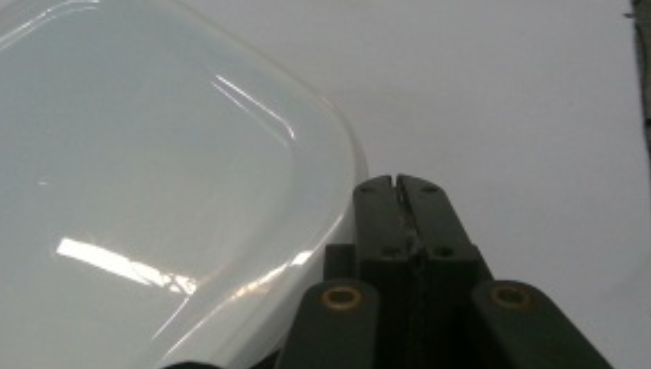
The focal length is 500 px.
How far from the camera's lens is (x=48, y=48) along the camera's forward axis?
0.792 feet

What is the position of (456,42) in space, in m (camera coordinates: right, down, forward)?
(0.056, -0.061, 0.210)

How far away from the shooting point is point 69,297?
0.18 meters

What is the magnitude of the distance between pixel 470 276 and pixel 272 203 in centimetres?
11.4

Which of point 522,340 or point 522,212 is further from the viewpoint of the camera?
point 522,212

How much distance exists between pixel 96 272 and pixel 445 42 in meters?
0.17

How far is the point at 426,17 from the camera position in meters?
0.22

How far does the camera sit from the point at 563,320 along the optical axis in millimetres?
65

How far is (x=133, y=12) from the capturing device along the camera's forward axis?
0.806 ft

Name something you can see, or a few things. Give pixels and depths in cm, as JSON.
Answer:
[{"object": "lidded plastic container", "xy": [87, 199], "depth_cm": 19.6}]

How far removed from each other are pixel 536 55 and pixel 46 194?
205mm

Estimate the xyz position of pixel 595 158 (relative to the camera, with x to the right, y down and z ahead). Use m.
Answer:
(0.099, -0.010, 0.176)

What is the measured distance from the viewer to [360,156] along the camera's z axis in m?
0.19

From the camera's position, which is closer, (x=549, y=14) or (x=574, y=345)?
(x=574, y=345)

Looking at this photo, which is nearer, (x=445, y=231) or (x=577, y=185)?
(x=445, y=231)

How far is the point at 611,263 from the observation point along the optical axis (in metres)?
0.16

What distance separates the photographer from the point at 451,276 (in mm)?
76

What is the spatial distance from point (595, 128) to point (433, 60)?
0.227 feet
